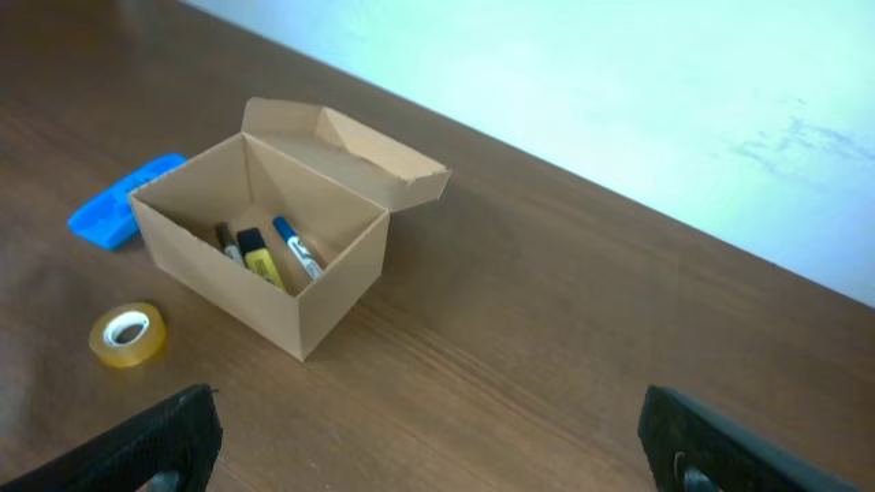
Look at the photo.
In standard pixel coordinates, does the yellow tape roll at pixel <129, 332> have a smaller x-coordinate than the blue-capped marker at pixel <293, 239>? yes
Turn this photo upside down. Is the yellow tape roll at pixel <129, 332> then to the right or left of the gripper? right
